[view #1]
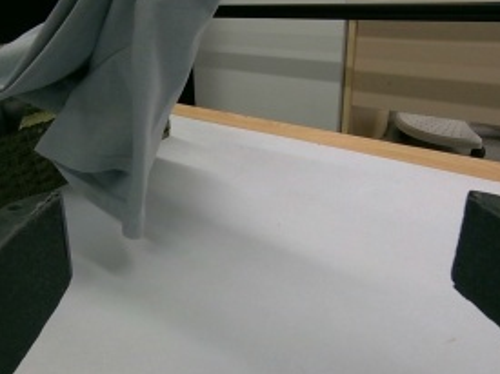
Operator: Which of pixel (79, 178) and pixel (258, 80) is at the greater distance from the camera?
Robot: Pixel (258, 80)
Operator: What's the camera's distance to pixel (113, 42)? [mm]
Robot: 284 mm
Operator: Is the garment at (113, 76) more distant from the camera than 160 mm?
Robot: Yes
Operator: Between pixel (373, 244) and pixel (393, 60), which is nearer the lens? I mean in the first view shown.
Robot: Pixel (373, 244)
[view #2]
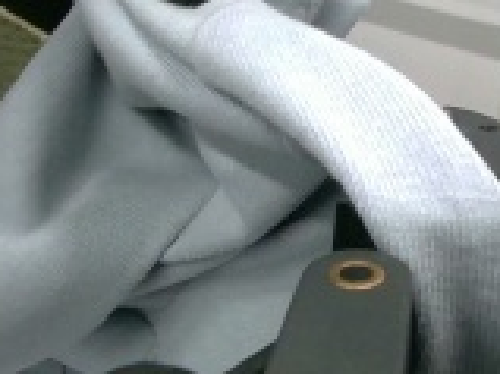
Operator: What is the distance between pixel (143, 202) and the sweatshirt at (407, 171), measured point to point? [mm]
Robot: 83 mm
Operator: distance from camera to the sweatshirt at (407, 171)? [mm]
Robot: 84 mm
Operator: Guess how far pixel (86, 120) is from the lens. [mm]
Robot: 161 mm
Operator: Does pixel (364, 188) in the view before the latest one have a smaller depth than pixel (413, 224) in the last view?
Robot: No
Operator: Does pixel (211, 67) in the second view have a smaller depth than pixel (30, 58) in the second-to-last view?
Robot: Yes
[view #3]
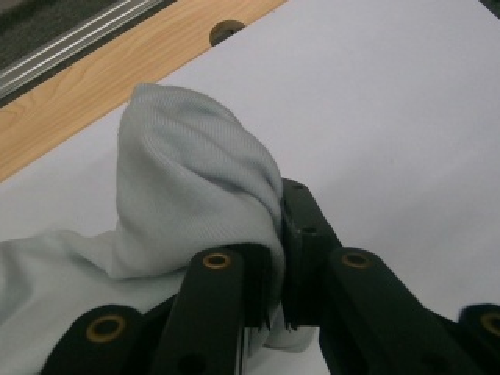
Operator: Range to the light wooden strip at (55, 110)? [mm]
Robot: 384 mm
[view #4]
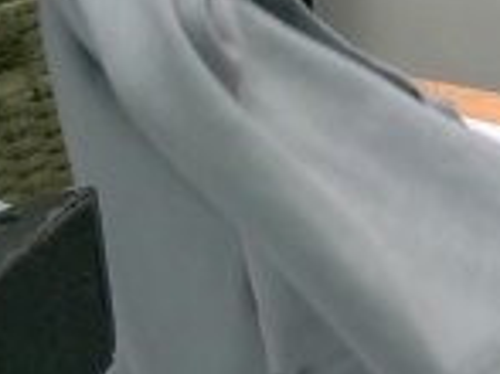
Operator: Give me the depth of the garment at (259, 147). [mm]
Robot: 186 mm
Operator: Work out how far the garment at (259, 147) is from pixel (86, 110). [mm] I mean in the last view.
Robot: 55 mm
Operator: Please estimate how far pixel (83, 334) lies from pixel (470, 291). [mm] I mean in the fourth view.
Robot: 129 mm
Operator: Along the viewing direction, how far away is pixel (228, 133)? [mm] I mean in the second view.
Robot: 125 mm
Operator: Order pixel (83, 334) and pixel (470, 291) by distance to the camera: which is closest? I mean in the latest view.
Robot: Pixel (83, 334)
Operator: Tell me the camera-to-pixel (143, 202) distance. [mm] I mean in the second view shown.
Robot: 155 mm
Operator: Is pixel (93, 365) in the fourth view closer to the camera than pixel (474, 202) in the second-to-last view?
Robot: Yes
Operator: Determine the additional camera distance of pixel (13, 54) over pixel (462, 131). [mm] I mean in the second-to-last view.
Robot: 719 mm
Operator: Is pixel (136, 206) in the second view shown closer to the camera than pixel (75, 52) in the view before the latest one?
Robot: Yes
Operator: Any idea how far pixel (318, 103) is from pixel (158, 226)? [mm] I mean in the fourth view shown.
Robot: 57 mm
